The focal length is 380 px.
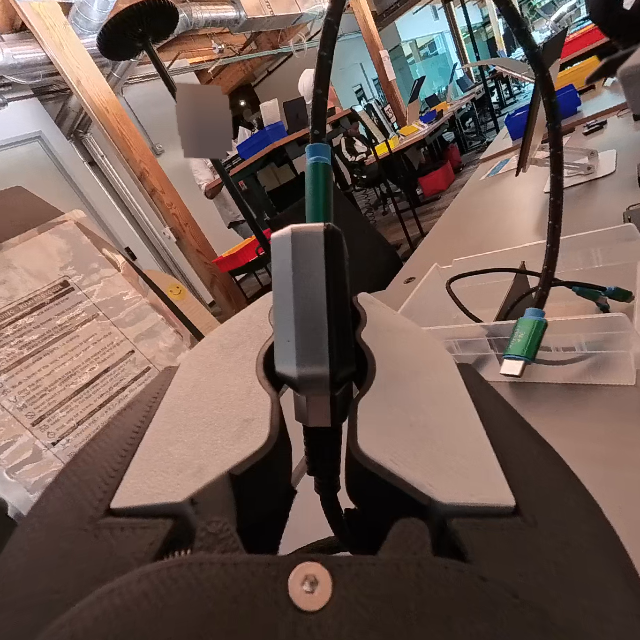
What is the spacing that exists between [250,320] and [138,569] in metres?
0.07

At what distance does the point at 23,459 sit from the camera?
13.75 inches

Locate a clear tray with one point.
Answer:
(593, 253)

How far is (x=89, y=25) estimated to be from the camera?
9.581ft

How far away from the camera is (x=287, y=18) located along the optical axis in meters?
4.79

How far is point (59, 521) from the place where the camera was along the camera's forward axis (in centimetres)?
6.1

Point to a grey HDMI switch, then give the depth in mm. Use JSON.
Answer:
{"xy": [301, 293], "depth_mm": 84}

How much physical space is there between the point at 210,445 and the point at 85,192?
4.49m

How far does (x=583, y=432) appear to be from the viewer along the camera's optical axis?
385mm

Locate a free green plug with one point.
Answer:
(525, 341)

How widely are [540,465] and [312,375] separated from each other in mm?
47

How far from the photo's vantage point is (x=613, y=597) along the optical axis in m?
0.05

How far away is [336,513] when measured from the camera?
0.379 feet

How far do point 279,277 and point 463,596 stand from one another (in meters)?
0.07

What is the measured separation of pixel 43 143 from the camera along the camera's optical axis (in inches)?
139.91

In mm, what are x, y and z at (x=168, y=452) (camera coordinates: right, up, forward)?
(-29, -25, 72)

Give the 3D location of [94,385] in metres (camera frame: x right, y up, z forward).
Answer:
(-0.240, -0.070, 0.403)

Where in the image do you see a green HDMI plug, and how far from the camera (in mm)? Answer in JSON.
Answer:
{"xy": [318, 190], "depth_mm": 110}
